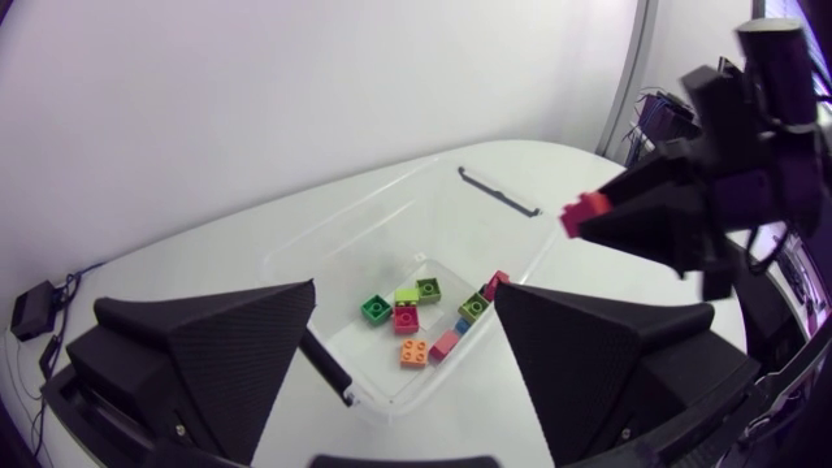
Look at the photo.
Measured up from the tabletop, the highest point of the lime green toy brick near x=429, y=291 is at 0.8 in.
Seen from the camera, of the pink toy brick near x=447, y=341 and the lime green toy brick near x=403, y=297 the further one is the lime green toy brick.
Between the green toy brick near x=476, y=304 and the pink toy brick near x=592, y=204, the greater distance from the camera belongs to the green toy brick.
